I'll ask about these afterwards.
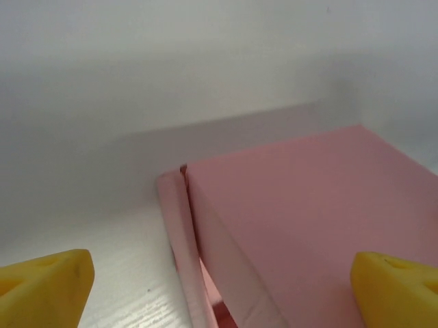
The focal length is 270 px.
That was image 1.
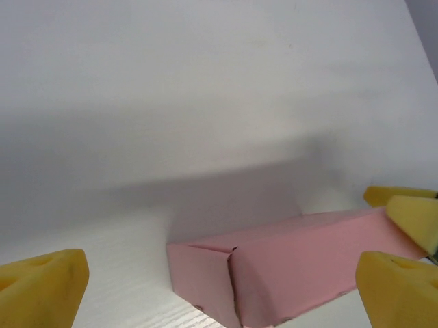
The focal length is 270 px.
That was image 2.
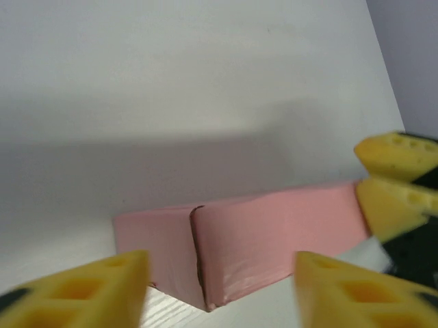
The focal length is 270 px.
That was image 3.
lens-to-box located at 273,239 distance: 117 millimeters
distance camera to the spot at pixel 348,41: 474 millimeters
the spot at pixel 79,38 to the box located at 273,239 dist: 193 millimeters
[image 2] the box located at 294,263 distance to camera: 129 millimeters
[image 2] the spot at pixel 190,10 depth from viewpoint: 292 millimeters
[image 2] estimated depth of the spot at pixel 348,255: 146 millimeters
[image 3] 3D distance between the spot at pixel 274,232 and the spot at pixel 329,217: 41 millimeters
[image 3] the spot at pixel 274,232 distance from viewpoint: 118 millimeters
